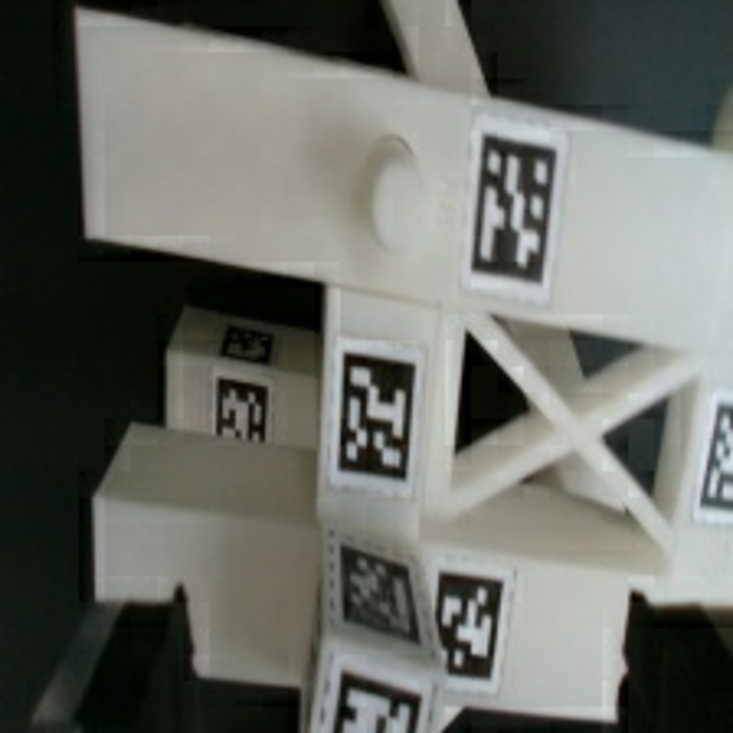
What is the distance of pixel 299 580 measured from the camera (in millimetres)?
148

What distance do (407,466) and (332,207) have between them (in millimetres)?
46

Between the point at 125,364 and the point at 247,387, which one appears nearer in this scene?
the point at 247,387

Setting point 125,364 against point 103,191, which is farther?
point 125,364

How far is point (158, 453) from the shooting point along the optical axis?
0.158m

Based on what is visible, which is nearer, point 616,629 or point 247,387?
point 616,629

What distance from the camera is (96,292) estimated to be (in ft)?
0.746

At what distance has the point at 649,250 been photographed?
139 millimetres

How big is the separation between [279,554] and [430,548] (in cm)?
4.3

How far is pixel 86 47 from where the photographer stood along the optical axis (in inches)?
4.67

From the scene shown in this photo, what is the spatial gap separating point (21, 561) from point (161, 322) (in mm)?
97

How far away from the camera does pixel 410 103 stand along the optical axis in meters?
0.127

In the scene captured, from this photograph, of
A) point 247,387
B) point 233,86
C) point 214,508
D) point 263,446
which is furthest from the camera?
point 247,387

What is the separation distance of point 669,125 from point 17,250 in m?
0.288

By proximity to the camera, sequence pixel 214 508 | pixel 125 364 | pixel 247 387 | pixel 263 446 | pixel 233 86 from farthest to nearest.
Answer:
pixel 125 364, pixel 247 387, pixel 263 446, pixel 214 508, pixel 233 86

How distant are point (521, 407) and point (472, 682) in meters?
0.110

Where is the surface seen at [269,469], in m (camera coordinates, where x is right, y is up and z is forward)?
(-0.032, -0.019, 0.161)

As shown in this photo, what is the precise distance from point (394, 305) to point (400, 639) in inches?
1.88

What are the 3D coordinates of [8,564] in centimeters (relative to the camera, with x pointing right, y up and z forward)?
(-17.2, -5.4, 24.5)

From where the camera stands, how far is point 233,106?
12.4 cm

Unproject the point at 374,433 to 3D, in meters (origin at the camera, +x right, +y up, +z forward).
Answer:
(0.001, -0.011, 0.143)

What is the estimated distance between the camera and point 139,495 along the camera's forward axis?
0.143 metres

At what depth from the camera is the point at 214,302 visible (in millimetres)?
232
